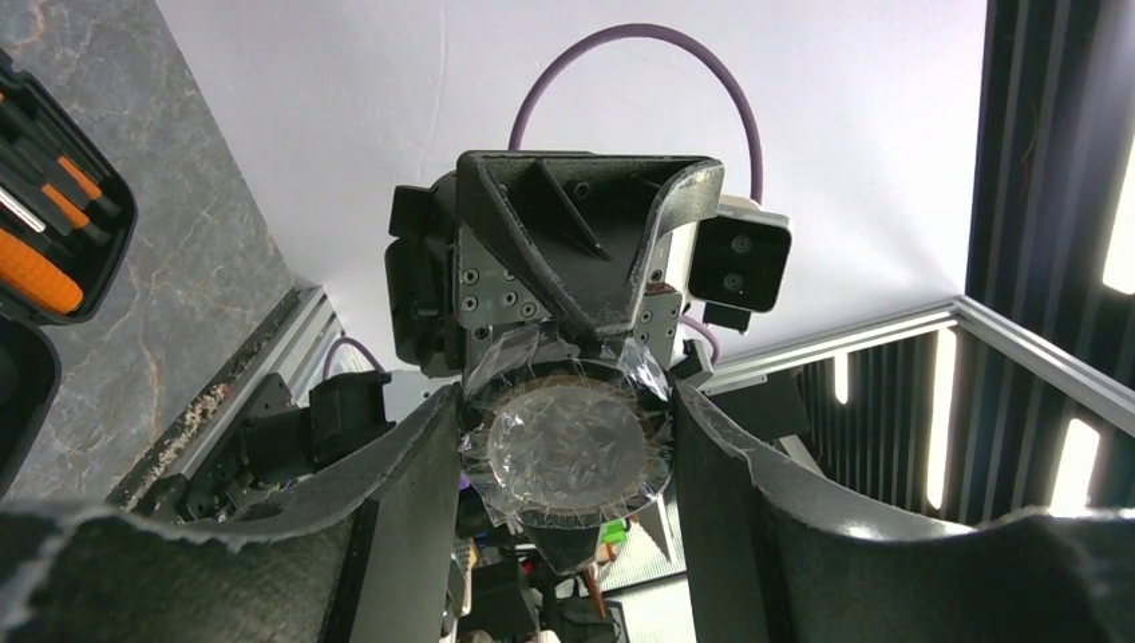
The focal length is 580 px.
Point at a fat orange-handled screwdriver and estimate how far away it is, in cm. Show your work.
Pixel: (30, 273)
Opposite edges: (21, 293), (45, 258)
Span in pixels = √((45 − 21)² + (293 − 258)²) = 42 px
Physical span ≈ 2.4 cm
Depth = focal length × physical span ÷ span in pixels = 580 × 2.4 ÷ 42 = 33.1 cm
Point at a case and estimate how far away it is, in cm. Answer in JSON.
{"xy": [30, 361], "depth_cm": 33.2}
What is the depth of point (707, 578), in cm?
10.7
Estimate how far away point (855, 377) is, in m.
3.313
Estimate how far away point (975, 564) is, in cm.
4.1
